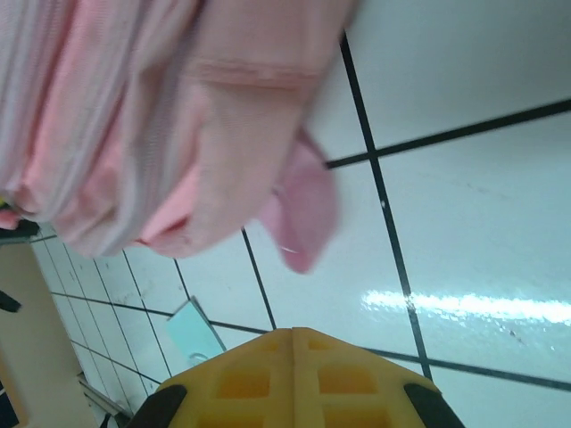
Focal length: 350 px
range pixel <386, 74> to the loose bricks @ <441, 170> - Not in view.
